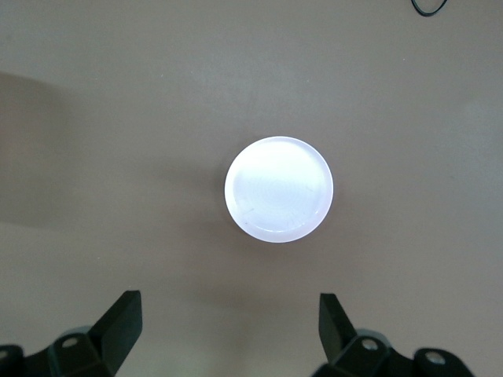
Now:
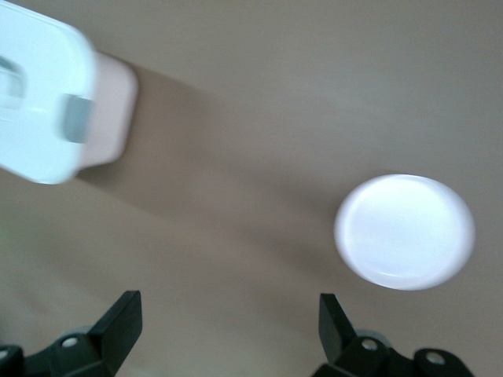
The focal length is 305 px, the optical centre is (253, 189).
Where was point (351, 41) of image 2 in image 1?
[199, 20]
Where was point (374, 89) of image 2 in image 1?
[229, 64]
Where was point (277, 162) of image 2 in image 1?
[154, 147]
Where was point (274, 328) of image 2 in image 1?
[190, 309]
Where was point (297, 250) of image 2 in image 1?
[193, 229]
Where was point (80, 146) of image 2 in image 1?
out of view
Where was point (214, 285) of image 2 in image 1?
[121, 283]
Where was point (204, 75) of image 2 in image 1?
[59, 70]
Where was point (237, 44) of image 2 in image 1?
[87, 34]
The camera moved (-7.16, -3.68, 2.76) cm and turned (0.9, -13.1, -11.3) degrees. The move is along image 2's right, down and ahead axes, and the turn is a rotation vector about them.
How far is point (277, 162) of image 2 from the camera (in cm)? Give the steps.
Match in image 1: (154, 147)
Lens distortion: small
With the camera's turn undone = (154, 147) rotated by (-0.9, 13.1, 11.3) degrees = (236, 142)
Disparity in x = 236 − 277 = -41 px
Pixels from centre = 236 − 253 = -17 px
Depth = (focal length × move right − pixels from centre × move ahead) / disparity = (305 × (-7.16) − (-17) × 2.76) / (-41) = (-2183.8 − (-46.92)) / (-41) = -2136.88 / (-41) = 52.1 cm
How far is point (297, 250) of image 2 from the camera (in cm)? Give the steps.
Match in image 1: (193, 229)
Lens distortion: small
With the camera's turn undone = (193, 229) rotated by (-0.9, 13.1, 11.3) degrees = (256, 227)
Disparity in x = 256 − 297 = -41 px
Pixels from centre = 256 − 253 = 3 px
Depth = (focal length × move right − pixels from centre × move ahead) / disparity = (305 × (-7.16) − 3 × 2.76) / (-41) = (-2183.8 − 8.28) / (-41) = -2192.08 / (-41) = 53.5 cm
